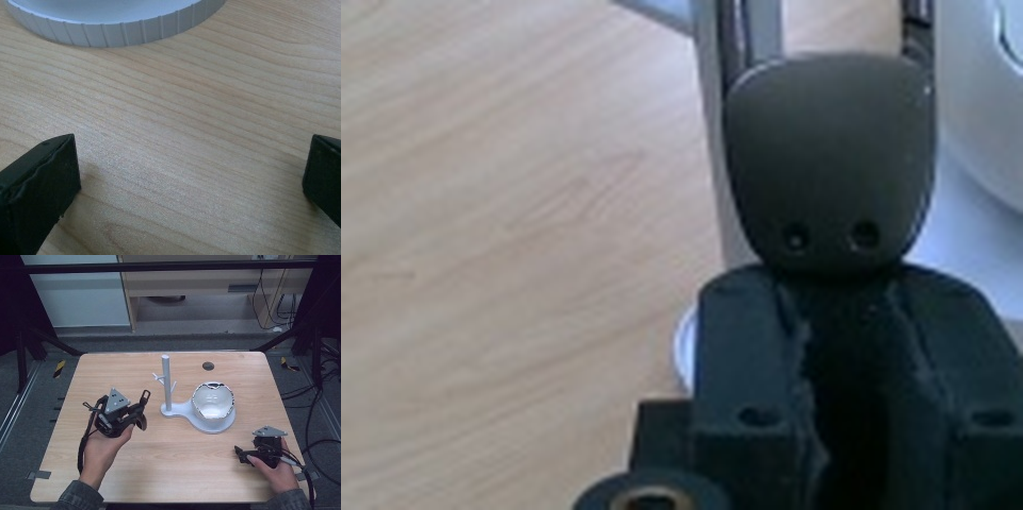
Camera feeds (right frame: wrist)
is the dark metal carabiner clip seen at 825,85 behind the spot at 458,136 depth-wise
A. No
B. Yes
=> A
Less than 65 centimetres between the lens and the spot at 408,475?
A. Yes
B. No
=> A
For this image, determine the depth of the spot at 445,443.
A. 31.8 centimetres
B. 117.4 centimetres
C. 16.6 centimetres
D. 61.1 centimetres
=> A
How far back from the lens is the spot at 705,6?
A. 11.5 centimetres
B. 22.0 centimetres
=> B
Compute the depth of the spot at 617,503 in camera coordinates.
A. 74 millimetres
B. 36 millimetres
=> A
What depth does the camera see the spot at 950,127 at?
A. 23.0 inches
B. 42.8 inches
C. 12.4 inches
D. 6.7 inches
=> C
